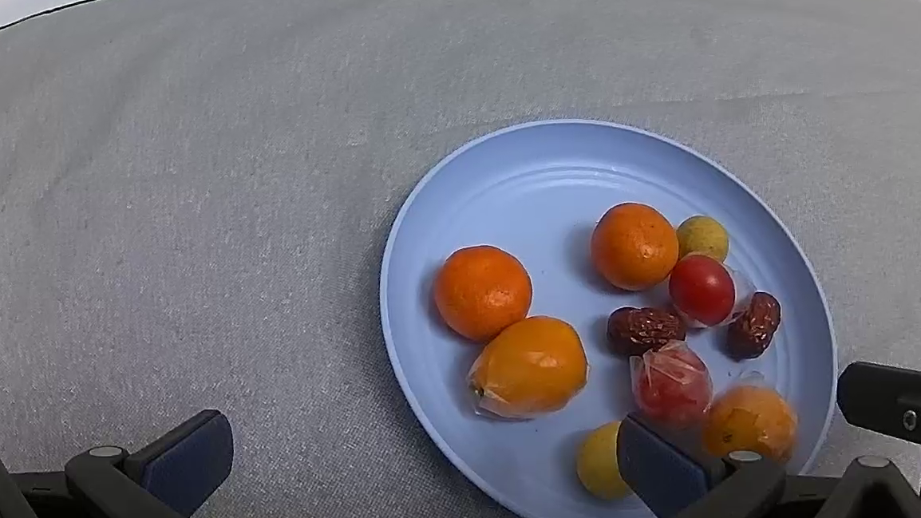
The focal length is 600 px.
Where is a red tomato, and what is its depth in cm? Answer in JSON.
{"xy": [702, 289], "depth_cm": 22.6}
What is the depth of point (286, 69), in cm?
32.3
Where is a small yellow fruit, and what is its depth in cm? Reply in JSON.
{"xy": [702, 237], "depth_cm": 24.9}
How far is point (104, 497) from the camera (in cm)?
7.6
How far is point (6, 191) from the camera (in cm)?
25.8
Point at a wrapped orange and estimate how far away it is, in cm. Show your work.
Pixel: (531, 369)
Endpoints: (471, 387), (583, 350)
Apparent size = √((583 − 471)² + (387 − 350)²) = 118 px
True size ≈ 4.2 cm
Distance = focal length × true size / apparent size = 600 × 4.2 / 118 = 21.4 cm
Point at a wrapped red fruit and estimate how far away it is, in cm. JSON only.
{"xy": [672, 389], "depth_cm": 20.0}
